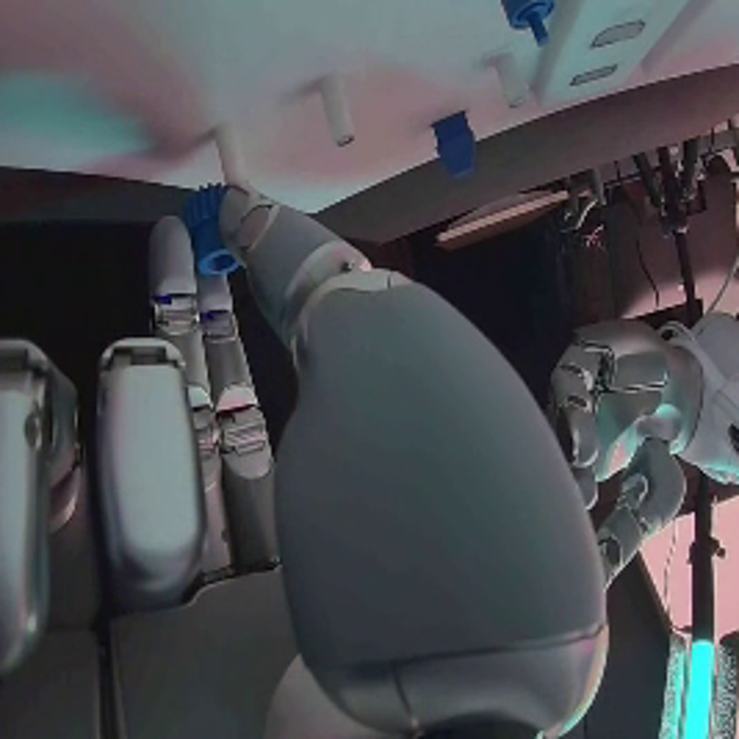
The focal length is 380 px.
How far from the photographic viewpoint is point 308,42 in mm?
89

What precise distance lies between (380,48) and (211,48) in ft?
0.180

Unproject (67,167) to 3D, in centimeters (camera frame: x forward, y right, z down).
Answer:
(8.7, -9.6, -5.3)

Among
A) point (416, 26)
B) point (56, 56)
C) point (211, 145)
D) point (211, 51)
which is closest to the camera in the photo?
point (56, 56)

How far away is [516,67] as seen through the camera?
133 mm

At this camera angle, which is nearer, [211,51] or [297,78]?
[211,51]

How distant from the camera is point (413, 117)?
168 millimetres

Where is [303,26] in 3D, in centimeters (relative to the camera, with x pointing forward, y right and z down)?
(8.2, -1.5, -7.3)

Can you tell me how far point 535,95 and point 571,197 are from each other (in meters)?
1.380

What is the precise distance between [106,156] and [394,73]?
105 mm

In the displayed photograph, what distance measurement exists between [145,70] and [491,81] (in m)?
0.146

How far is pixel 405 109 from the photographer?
155 mm

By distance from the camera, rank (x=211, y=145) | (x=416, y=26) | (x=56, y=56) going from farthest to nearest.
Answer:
(x=211, y=145), (x=416, y=26), (x=56, y=56)

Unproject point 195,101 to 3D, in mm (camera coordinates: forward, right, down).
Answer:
(92, -50, -65)

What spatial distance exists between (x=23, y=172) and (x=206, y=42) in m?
0.072

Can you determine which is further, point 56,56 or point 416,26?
point 416,26

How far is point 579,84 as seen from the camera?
15.6 cm

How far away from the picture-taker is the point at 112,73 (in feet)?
0.212

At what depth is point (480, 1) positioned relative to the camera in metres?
0.093

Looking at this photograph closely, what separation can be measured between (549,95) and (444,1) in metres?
0.106

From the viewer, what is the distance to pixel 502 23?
107mm

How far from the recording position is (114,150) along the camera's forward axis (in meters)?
0.095
